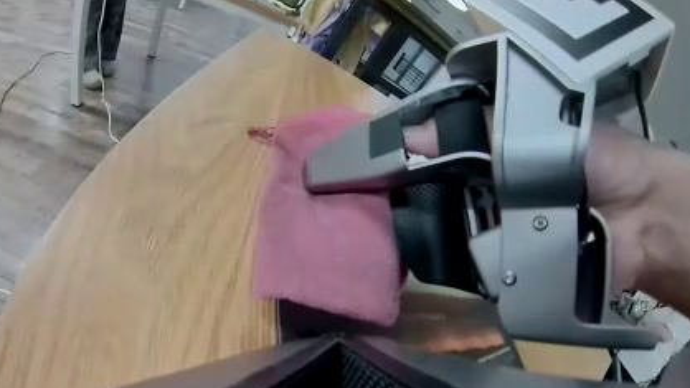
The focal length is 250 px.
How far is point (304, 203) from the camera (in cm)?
14.4
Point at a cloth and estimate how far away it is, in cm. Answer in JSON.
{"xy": [329, 225], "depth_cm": 13.8}
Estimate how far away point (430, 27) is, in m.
0.618
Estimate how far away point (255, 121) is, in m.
0.206
